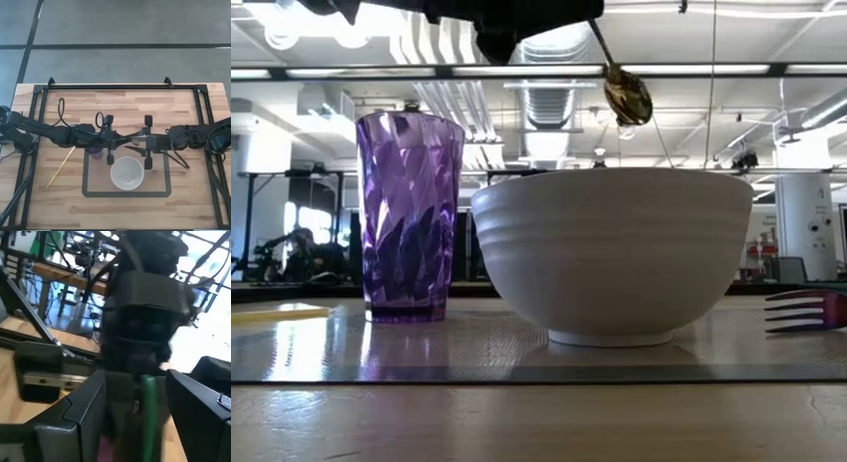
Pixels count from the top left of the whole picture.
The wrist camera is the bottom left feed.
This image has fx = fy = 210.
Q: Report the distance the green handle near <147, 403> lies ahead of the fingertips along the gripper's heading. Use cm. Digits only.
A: 1.5
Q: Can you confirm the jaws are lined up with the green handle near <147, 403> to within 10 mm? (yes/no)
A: no
